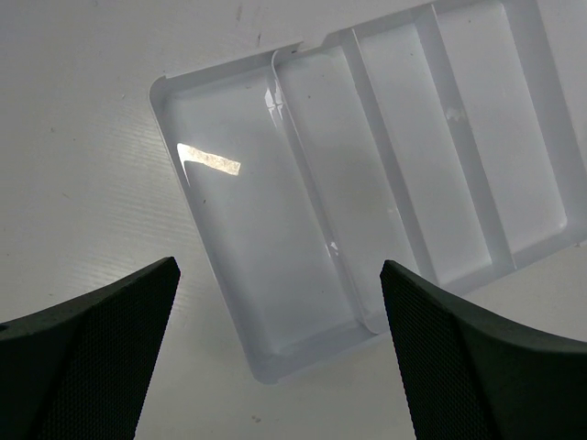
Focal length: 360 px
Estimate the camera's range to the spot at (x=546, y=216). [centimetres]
38.2 cm

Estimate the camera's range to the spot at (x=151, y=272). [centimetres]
12.5 cm

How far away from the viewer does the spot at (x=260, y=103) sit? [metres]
0.329 m

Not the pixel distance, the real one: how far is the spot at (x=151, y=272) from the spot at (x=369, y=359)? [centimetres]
29.4 cm

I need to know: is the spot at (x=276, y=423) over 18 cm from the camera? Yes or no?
yes

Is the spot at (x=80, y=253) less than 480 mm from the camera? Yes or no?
yes

